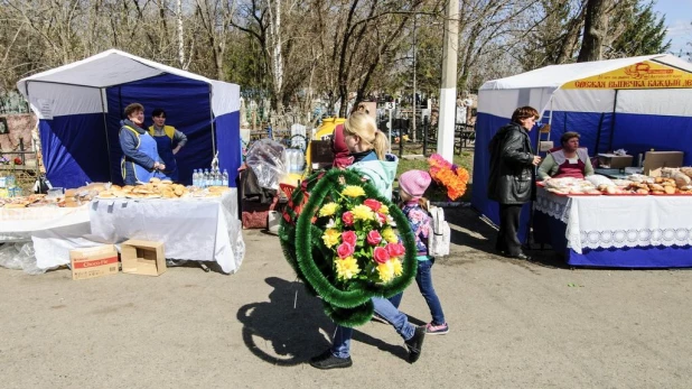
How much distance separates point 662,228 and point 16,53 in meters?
19.0

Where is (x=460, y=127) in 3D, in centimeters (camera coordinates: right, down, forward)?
(381, -223, 1630)

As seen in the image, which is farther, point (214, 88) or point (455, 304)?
point (214, 88)

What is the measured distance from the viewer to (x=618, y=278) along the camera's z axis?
17.3ft

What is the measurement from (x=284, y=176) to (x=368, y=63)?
17.0 ft

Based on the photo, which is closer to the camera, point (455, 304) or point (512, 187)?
point (455, 304)

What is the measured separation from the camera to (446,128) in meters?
8.70

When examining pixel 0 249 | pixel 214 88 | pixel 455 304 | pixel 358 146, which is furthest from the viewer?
pixel 214 88

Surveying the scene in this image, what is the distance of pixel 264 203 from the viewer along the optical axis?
7133mm

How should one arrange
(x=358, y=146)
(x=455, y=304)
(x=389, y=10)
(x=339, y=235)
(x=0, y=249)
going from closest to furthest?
(x=339, y=235), (x=358, y=146), (x=455, y=304), (x=0, y=249), (x=389, y=10)

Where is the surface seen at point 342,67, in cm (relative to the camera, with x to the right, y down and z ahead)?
(-7, -235, 911)

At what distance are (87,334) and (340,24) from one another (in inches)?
333

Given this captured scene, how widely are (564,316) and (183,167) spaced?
6523mm

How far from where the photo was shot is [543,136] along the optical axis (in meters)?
7.95

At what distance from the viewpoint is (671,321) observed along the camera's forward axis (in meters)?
4.30

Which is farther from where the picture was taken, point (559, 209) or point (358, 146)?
point (559, 209)

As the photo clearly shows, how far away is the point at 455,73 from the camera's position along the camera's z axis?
860 centimetres

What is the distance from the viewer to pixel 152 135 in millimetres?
7191

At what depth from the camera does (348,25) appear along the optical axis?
8180 millimetres

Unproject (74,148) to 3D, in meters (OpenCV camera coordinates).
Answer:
(-4.36, -0.74, 7.88)

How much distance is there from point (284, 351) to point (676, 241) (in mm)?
4475

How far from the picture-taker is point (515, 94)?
6.34 m

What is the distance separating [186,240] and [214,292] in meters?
0.81
